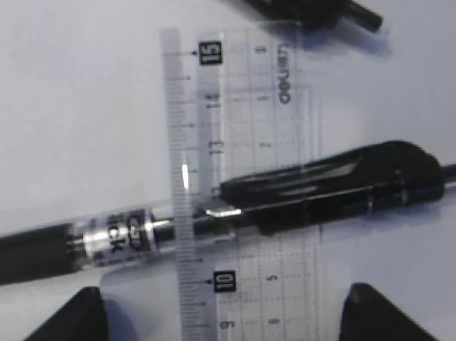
- Please say if the pen at 392,174 is on the left or right of the tool.
- Pretty sure it's right.
- In the hand cam, gripper up or down to aim squarely at the pen at 392,174?
- Move the hand up.
- Given the gripper's current pointing direction, how far ahead of the fingertips is the pen at 392,174, in inches?
- Close to 0.3 in.
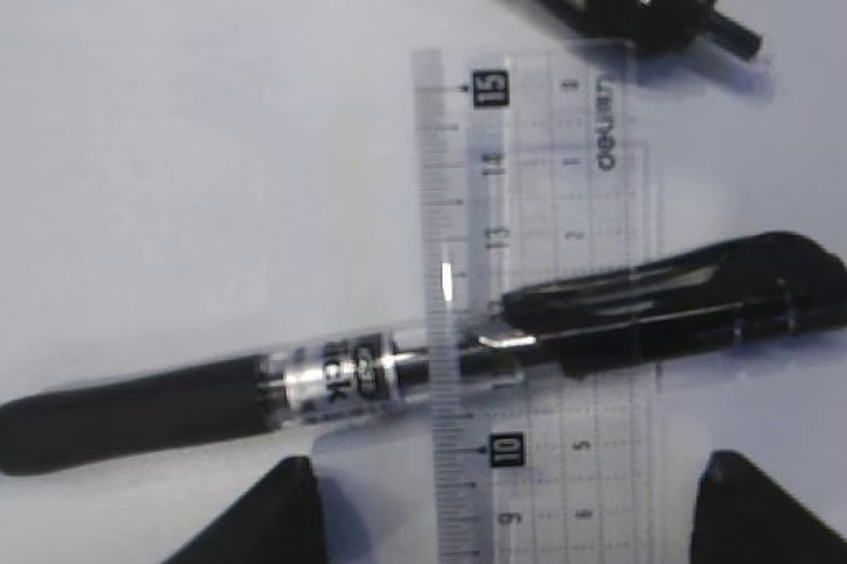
- Please say if the pen at 749,290 is on the left or right of the tool.
- Pretty sure it's right.
- In the hand cam, gripper up or down to aim squarely at the pen at 749,290?
- Move the hand up.
- Given the gripper's current pointing direction, how far ahead of the fingertips is the pen at 749,290, in inches?
- Close to 0.3 in.
